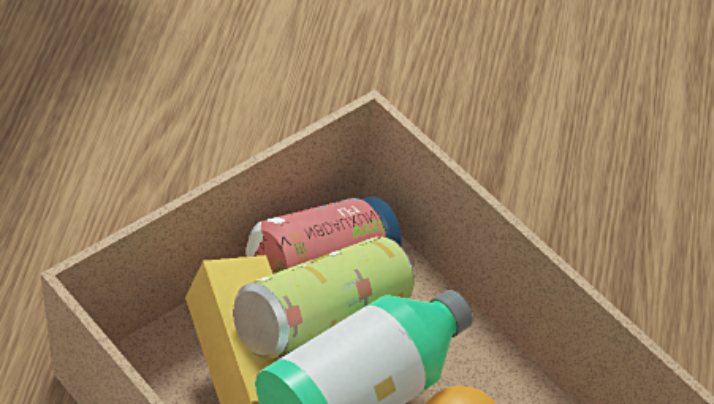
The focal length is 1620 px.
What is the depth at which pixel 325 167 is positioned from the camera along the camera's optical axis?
124.8cm

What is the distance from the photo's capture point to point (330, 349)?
1.042 meters

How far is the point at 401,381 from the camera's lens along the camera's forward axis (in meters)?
1.051

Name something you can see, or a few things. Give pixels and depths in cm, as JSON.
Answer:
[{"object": "can", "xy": [319, 295], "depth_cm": 108.5}, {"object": "bottle", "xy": [358, 371], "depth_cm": 103.6}]

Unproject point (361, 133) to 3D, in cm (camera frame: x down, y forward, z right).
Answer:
(-5.3, 125.3, 0.4)

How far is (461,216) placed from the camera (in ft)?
3.969

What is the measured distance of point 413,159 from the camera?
4.022 ft

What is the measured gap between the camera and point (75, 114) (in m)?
1.361

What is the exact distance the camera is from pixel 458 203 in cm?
120.5

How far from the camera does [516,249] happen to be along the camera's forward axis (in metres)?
1.171
